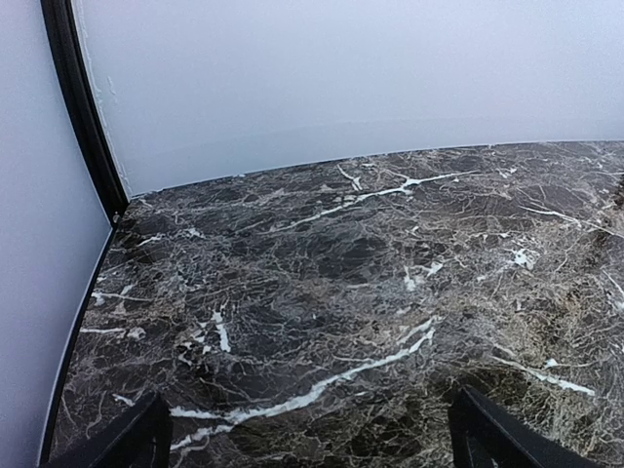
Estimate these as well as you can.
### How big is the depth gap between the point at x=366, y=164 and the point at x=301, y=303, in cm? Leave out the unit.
17.5

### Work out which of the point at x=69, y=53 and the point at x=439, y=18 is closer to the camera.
point at x=69, y=53

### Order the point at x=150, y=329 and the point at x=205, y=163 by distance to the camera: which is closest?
point at x=150, y=329

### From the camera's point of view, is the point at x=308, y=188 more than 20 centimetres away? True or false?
true

